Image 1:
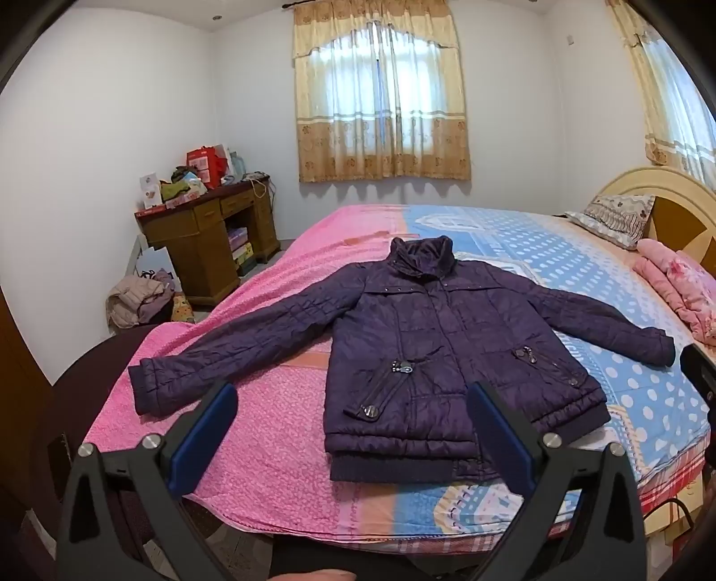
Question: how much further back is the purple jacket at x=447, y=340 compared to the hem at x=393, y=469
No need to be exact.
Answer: ~0.17 m

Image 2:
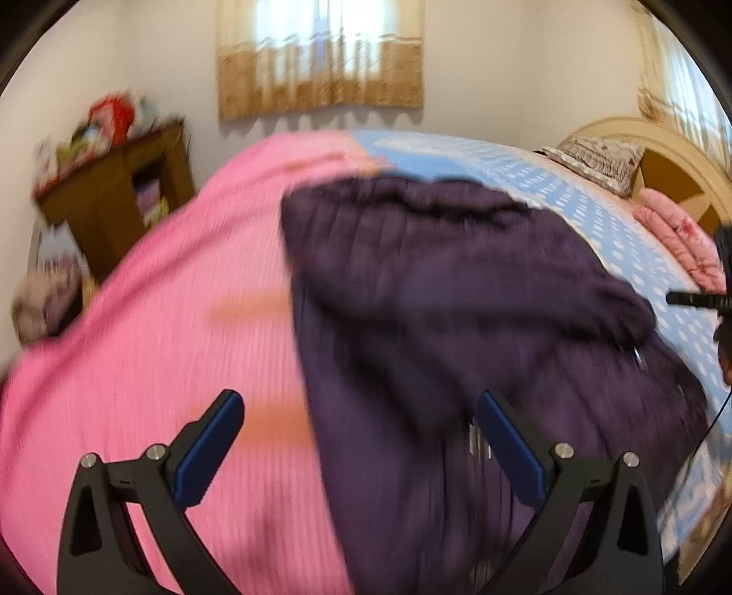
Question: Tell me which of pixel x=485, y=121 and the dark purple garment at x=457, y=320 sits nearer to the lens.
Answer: the dark purple garment at x=457, y=320

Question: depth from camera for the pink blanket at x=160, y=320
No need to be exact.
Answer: ~0.24 m

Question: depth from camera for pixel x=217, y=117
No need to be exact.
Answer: ~1.55 m

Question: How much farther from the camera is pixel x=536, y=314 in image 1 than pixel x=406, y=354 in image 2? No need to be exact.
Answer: 0.28 m

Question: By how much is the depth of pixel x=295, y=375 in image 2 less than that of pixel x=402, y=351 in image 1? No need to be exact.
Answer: 0.24 m

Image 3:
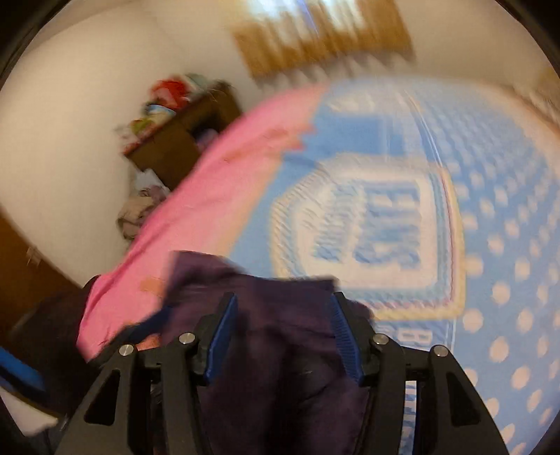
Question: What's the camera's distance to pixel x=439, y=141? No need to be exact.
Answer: ~0.36 m

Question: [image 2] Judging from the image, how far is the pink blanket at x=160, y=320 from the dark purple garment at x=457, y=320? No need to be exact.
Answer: ~0.28 m

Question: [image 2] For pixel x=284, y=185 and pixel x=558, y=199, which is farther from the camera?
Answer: pixel x=558, y=199

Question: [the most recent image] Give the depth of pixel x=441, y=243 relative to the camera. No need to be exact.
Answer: ~0.24 m

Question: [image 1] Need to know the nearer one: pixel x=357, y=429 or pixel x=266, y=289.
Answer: pixel x=357, y=429

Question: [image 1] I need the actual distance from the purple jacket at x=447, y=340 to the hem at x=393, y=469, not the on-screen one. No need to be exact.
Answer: ~0.24 m

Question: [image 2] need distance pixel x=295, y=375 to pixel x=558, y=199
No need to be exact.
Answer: ~0.78 m

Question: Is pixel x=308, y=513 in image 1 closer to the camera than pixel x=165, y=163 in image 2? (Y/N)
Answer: Y

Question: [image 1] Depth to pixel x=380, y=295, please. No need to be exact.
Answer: ~0.58 m

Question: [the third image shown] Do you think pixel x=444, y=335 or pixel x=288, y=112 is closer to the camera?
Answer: pixel x=444, y=335

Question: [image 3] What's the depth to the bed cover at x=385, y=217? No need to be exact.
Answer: ~0.30 m

